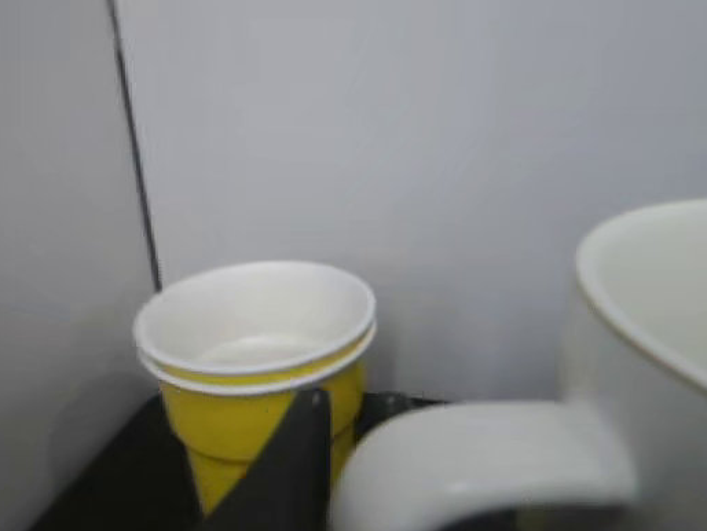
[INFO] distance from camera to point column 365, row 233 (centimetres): 47
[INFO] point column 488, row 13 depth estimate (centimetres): 40
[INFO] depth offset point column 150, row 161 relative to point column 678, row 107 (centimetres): 11
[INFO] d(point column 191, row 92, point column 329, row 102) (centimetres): 10
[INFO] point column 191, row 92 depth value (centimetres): 48
